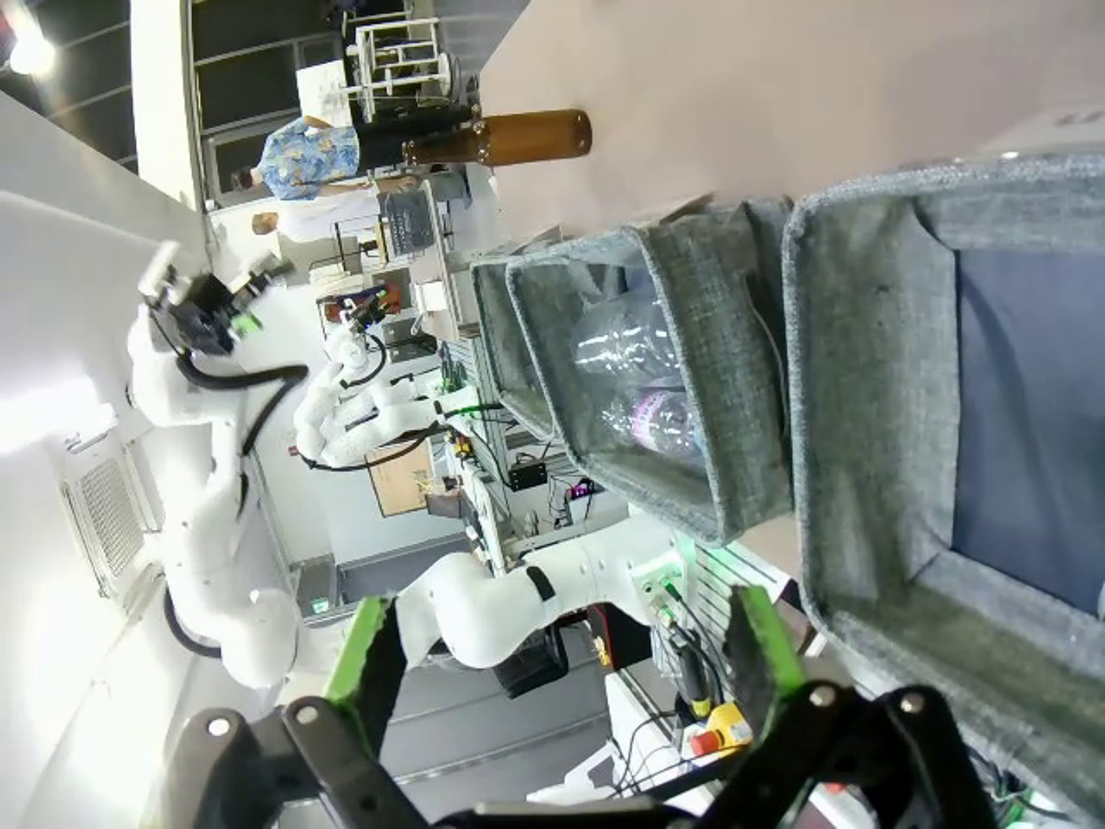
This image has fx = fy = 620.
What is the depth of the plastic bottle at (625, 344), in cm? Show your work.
Physical size ~ 8.1 cm
Edges: (621, 296), (629, 384)
Apparent size = sqrt((629 - 621)**2 + (384 - 296)**2) = 88 px
Depth = focal length * physical size / apparent size = 620 * 8.1 / 88 = 57.1 cm
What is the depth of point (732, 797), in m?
0.076
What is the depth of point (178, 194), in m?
4.720
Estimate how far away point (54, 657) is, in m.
1.687
